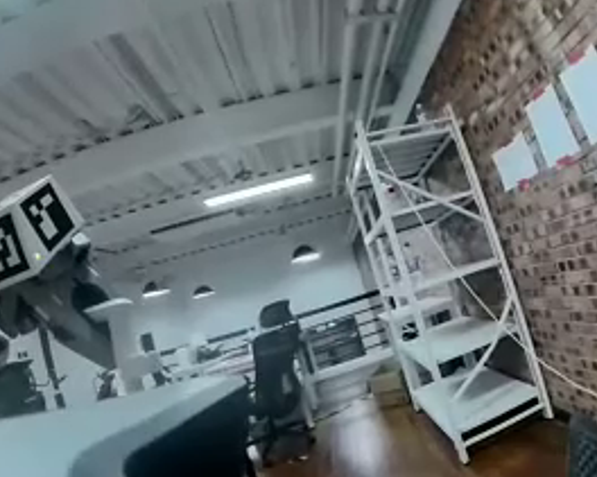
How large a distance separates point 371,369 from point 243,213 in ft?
9.592

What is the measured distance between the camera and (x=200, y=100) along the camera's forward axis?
2.891 m

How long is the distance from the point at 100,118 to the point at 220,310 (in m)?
3.276

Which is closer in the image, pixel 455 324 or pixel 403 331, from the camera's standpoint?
pixel 455 324

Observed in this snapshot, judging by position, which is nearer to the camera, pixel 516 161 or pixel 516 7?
pixel 516 7

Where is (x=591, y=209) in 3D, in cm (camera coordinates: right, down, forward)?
(105.0, -10.2, 94.7)

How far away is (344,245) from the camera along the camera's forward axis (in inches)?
206.89

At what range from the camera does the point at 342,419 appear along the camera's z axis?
112.65 inches

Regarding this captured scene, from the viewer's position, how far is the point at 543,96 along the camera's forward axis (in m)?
1.041

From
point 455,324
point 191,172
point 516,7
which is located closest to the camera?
point 516,7

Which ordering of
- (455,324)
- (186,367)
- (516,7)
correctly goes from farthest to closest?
(186,367), (455,324), (516,7)

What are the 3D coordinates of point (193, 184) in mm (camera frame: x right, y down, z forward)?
(-1413, -705, 4667)

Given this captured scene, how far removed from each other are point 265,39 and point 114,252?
443.4 cm

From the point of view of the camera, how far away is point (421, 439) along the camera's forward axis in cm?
196.1

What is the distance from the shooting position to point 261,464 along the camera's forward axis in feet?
8.044

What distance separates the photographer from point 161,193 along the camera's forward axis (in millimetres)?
4691

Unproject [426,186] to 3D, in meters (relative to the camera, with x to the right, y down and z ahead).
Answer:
(1.032, -0.431, 2.653)

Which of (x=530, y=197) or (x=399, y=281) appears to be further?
(x=399, y=281)

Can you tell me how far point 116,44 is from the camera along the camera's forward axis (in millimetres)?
2098

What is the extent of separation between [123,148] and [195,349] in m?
2.299

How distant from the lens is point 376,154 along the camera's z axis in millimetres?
1971

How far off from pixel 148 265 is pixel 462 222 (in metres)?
4.829

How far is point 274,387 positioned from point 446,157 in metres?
2.081
